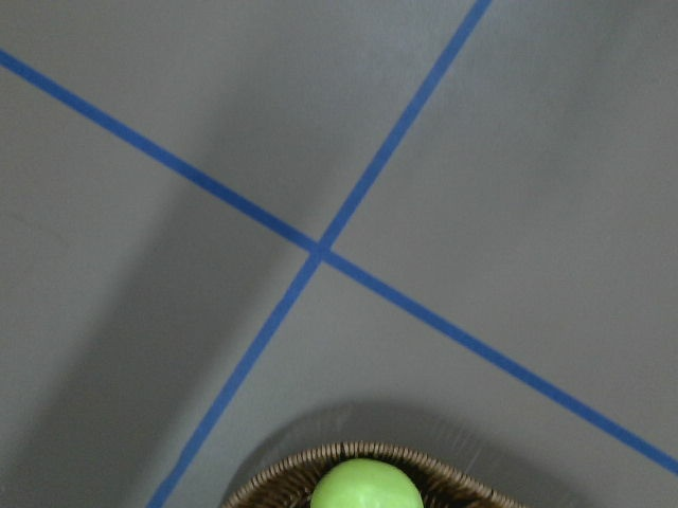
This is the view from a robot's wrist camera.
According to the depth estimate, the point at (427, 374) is thirty-six centimetres from the camera.
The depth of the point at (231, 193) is thirty-five centimetres.
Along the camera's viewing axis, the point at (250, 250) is thirty-five centimetres out.
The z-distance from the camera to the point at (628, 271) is thirty-six centimetres.
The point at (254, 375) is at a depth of thirty-six centimetres.
